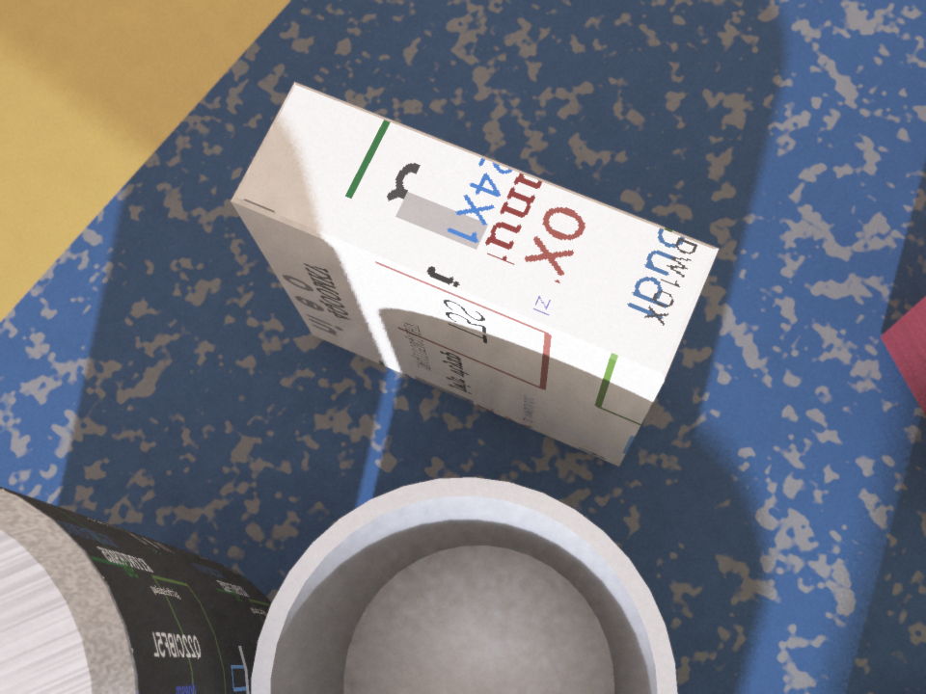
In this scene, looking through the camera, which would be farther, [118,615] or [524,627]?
[524,627]

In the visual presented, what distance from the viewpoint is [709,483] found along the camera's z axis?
26.0 cm

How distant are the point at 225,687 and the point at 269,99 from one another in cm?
16.3

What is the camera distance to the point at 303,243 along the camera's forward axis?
0.654 ft

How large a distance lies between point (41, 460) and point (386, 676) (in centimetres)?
9.7

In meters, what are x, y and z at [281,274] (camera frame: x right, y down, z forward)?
(-0.037, -0.015, 0.229)

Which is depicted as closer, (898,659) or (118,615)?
(118,615)

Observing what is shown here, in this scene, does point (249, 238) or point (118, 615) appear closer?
point (118, 615)

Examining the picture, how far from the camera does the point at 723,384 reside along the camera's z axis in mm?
266

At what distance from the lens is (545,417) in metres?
0.247

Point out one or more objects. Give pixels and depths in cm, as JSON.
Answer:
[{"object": "box", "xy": [471, 271], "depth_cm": 18.8}]

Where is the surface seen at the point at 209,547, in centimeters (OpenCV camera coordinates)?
(-5.9, 4.6, 26.1)

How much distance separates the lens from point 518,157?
285 mm

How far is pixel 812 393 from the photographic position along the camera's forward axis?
0.265 meters

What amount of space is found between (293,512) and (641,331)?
0.112 metres

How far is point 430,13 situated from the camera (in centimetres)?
29.7

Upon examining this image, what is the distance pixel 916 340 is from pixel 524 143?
0.344ft

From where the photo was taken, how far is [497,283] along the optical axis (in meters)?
0.187
